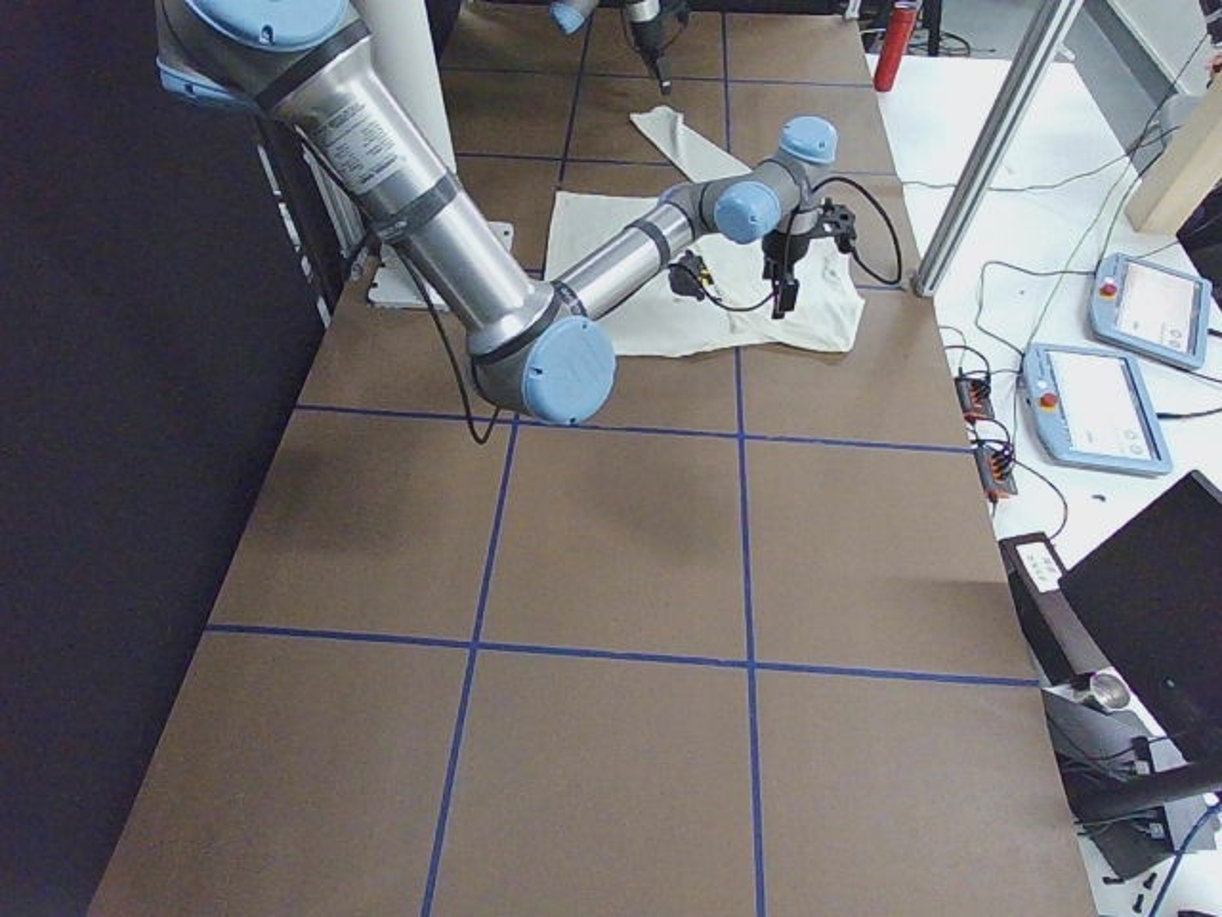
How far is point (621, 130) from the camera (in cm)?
178.3
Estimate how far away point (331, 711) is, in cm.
96.5
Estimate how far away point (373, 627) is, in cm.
103.2
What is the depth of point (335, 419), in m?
1.251
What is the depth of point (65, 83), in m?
0.753
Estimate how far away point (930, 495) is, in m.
1.162
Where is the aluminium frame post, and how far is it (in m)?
(1026, 62), 1.059 m
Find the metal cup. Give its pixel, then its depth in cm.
(1108, 690), 106.2 cm
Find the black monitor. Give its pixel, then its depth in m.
(1150, 598), 0.870 m
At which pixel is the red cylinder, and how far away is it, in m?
(900, 31), 1.960 m
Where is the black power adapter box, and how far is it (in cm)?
(1060, 646), 106.7 cm
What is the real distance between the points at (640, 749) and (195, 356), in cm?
84.7
